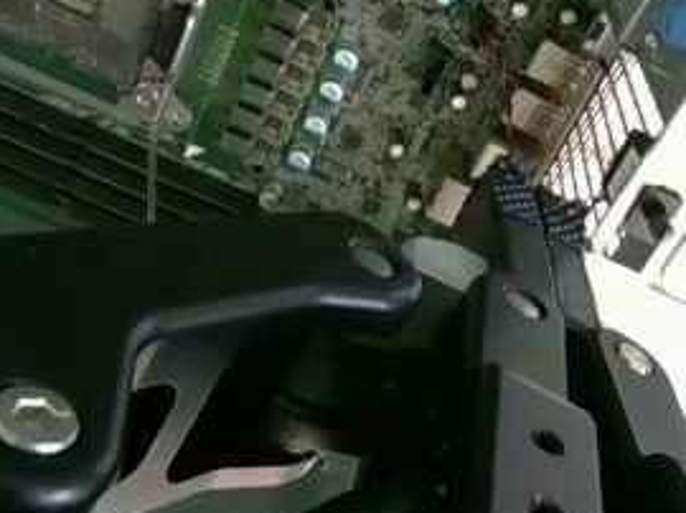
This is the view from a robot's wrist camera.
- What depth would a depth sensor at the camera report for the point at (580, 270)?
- It's roughly 14.2 centimeters from the lens.
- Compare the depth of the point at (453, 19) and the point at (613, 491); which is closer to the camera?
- The point at (613, 491), it seems.
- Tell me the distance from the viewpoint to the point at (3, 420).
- 7.3 centimeters or so.
